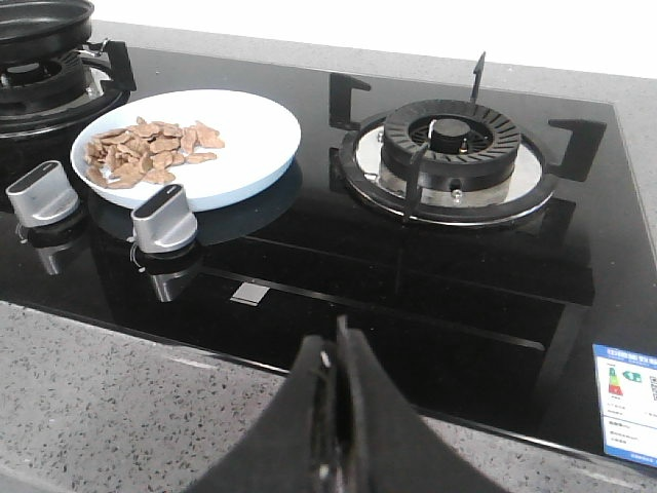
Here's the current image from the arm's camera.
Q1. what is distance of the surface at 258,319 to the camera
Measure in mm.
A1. About 298 mm.

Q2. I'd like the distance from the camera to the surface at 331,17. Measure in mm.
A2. The camera is 666 mm from the surface at 331,17.

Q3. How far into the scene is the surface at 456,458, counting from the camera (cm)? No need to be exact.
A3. I'd say 7 cm.

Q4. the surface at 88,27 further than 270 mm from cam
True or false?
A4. True.

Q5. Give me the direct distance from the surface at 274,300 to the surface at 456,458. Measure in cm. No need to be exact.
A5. About 25 cm, straight-line.

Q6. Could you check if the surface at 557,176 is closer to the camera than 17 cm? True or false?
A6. False.

